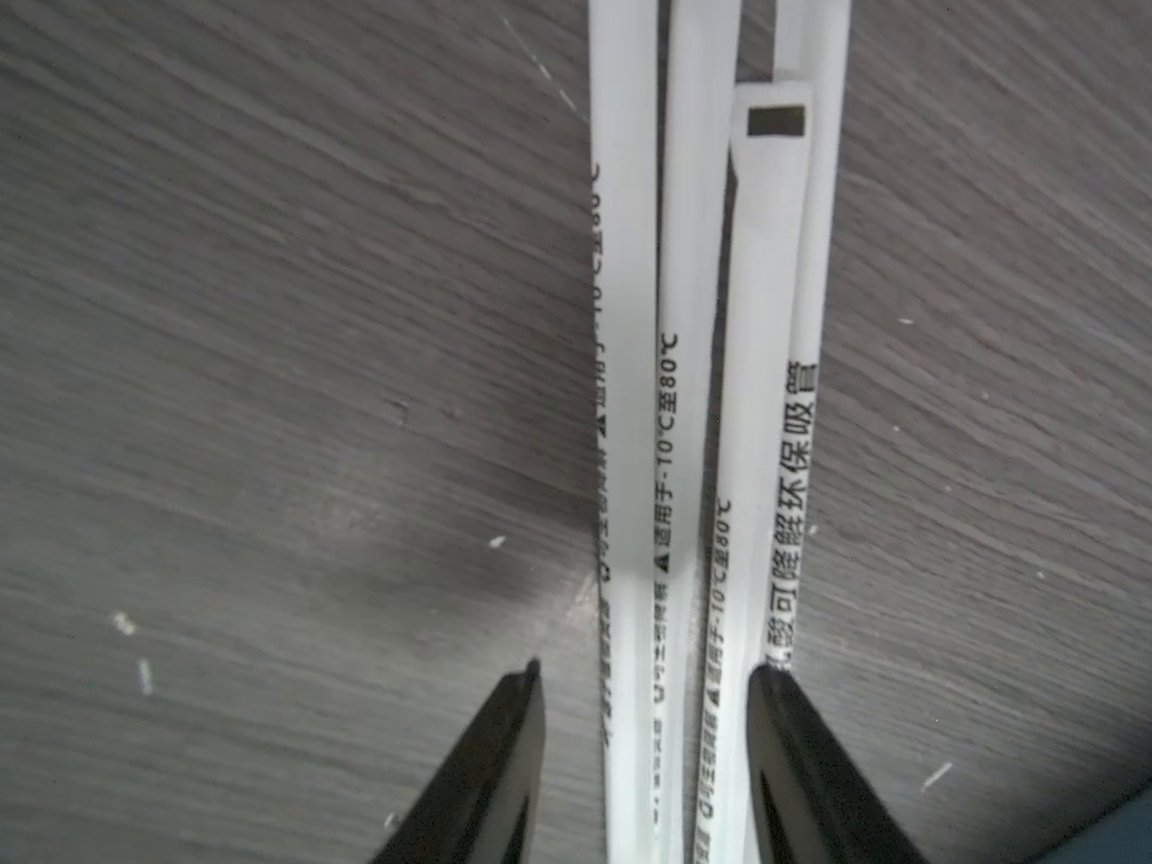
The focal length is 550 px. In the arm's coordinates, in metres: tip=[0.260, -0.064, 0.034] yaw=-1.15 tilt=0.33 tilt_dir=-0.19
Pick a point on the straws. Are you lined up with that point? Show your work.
Straws: at (693, 267)
Spot straight below the gripper: (613, 639)
Gap right in the image: about 0.015 m
Gap up in the image: about 0.071 m
Image right, in the arm's axes = (cos(yaw), sin(yaw)) = (cos(-1.15), sin(-1.15)) = (0.408, -0.913)
Image up, in the arm's axes = (-sin(yaw), cos(yaw)) = (0.913, 0.408)
Move = gap right * image right + gap up * image up = 0.015 * (0.408, -0.913) + 0.071 * (0.913, 0.408) = (0.071, 0.015) m
Target = tip + move = (0.260, -0.064) + (0.071, 0.015) = (0.331, -0.049) m
Length of the move = sqrt(0.071^2 + 0.015^2) = 0.073 m
Lined up (within 0.02 m)? 0.073 >= 0.02, so no
